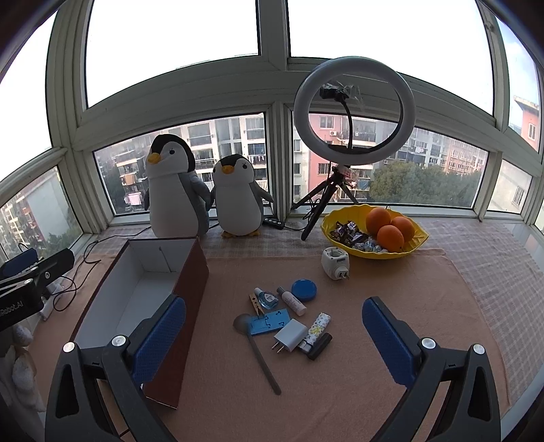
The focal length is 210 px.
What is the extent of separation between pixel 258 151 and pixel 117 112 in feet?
1.466

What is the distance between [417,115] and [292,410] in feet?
2.307

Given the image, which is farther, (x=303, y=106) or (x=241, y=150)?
(x=241, y=150)

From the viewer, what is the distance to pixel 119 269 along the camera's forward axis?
14.29 inches

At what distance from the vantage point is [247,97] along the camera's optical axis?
0.412 m

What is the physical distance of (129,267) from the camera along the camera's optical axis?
0.401m

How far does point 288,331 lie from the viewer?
1.042 feet

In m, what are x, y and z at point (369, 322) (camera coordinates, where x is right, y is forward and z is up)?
(0.050, 0.094, -0.045)

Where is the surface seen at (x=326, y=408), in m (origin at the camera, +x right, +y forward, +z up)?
(0.078, 0.222, -0.252)

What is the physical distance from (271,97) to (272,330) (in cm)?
49.4

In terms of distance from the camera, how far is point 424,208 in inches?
25.11

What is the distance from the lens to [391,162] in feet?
1.857

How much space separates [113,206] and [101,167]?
6.67 inches

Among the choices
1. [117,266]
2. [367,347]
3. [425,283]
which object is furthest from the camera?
[425,283]

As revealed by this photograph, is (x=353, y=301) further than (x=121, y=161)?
No

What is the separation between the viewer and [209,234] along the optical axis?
0.587 m

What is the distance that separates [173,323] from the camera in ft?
0.295

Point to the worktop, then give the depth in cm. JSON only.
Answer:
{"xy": [357, 368], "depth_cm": 26.9}
